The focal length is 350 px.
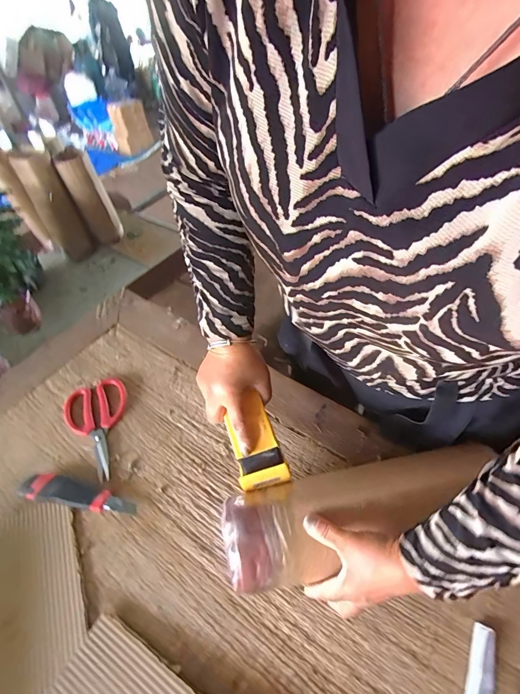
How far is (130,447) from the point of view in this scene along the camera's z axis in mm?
577

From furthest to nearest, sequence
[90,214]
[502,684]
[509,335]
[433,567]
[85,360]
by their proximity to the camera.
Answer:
[90,214] > [85,360] > [502,684] > [433,567] > [509,335]

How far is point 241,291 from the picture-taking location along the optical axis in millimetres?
430

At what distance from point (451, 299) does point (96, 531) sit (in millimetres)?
546

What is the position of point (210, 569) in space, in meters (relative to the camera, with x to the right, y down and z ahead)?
(-0.067, 0.299, 0.467)

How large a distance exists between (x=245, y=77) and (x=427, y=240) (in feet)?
0.424

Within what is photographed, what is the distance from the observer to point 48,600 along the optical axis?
18.29 inches

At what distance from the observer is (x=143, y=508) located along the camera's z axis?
513 mm

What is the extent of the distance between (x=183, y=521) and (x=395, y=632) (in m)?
0.300

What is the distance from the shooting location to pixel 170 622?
0.431m

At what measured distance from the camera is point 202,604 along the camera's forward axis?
17.42 inches

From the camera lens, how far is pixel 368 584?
342mm

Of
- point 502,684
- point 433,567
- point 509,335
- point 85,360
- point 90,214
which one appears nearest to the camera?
point 509,335

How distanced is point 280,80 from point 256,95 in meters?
0.016

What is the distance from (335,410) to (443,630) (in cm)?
31.2

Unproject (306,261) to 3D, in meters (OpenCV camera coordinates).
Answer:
(0.032, -0.060, 0.243)

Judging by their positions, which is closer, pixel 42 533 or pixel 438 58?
pixel 438 58

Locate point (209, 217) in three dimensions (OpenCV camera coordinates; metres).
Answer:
(-0.056, -0.144, 0.384)

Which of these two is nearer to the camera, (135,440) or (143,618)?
(143,618)

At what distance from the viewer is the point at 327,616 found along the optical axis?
43.1cm

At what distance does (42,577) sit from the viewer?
0.485 meters
